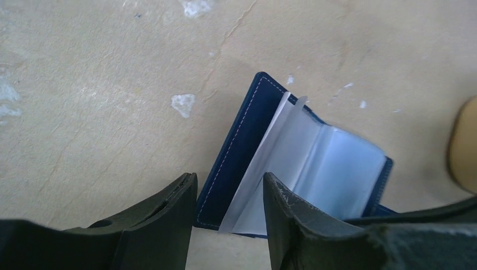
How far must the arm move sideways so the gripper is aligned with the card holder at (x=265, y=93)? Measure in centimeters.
Right by 2.4 cm
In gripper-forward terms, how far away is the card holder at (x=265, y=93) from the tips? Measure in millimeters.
53 mm
